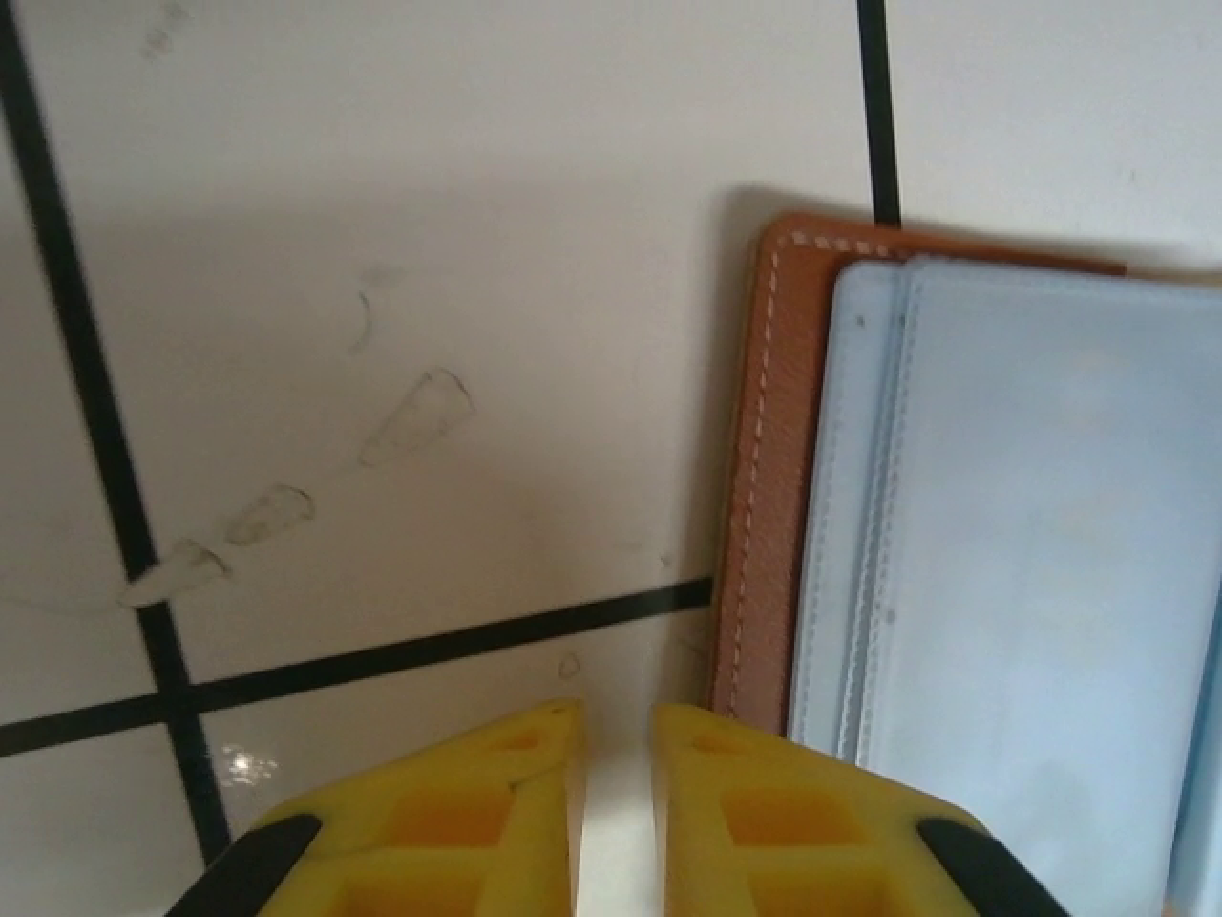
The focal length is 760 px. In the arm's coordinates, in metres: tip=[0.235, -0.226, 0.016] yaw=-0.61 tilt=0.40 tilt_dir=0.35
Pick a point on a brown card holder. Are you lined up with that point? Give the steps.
Brown card holder: pixel (804, 247)
Going straight down, the gripper lands at: (601, 704)
Offset right in the image ≈ 0.024 m
Offset up in the image ≈ 0.061 m
Image right, in the arm's axes = (cos(yaw), sin(yaw)) = (cos(-0.61), sin(-0.61)) = (0.820, -0.573)
Image up, in the arm's axes = (-sin(yaw), cos(yaw)) = (0.573, 0.820)
Move = offset right × image right + offset up × image up = 0.024 × (0.820, -0.573) + 0.061 × (0.573, 0.820) = (0.055, 0.036) m
New position = tip + move = (0.235, -0.226) + (0.055, 0.036) = (0.290, -0.190) m
Distance to move = √(0.055² + 0.036²) = 0.066 m
Lined up (within 0.02 m)? 0.066 ≥ 0.02, so no
